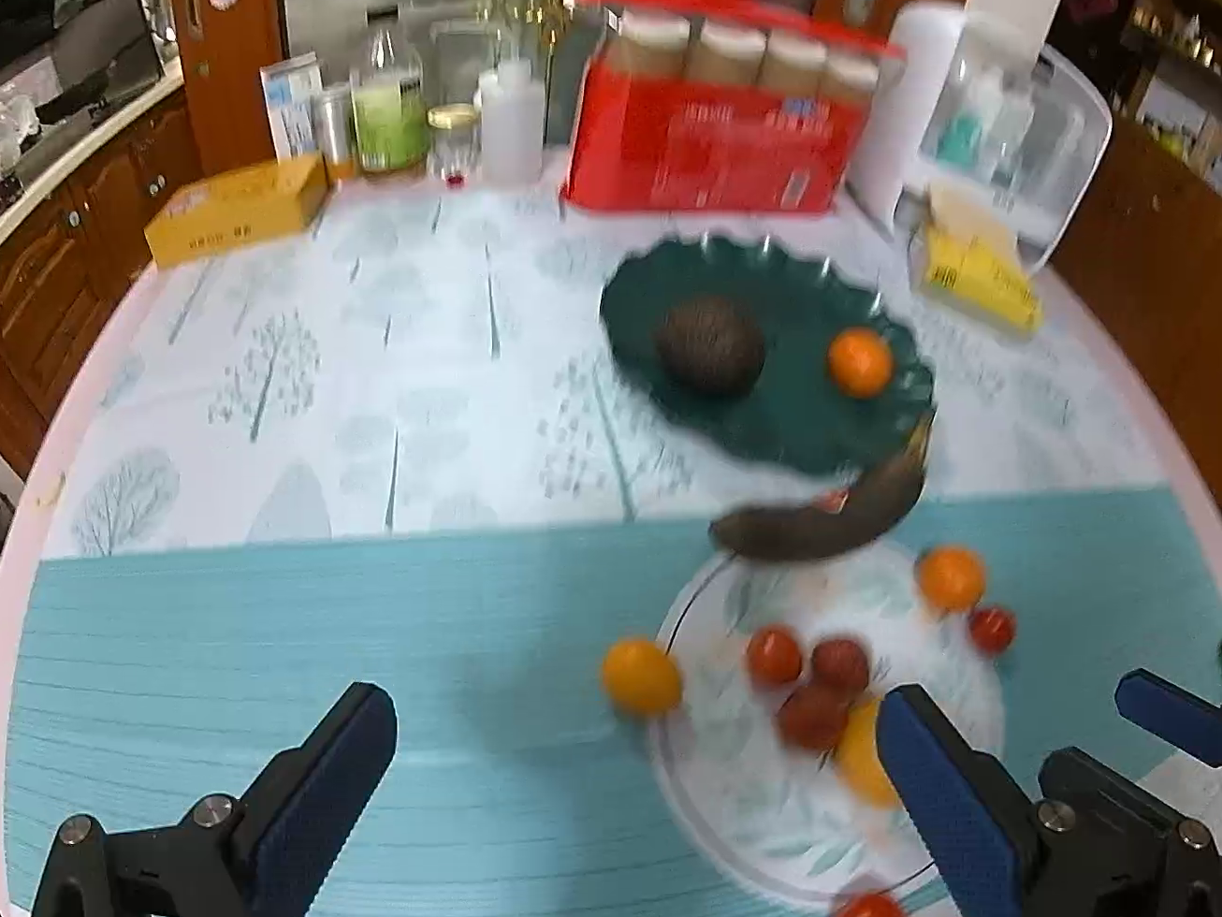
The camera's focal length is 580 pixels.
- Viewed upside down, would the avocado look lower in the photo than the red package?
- No
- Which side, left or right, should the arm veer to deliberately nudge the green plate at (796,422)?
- Right
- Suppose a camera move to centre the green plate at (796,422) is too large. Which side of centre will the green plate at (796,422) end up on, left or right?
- Left
